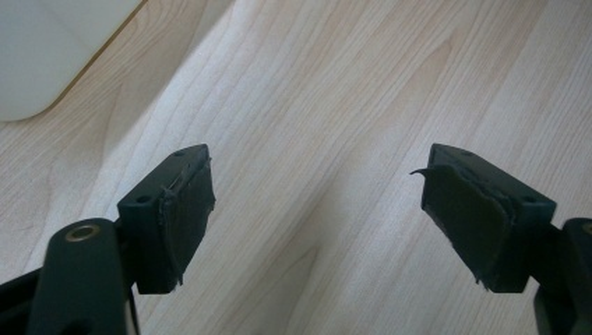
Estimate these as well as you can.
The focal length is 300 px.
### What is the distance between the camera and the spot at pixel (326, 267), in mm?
Its depth is about 149 millimetres.

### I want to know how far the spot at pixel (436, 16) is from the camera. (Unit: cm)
18.2 centimetres.

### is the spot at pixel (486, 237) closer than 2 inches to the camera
no

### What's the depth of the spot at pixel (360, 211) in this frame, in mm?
155 millimetres, roughly.

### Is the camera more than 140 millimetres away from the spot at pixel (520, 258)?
no

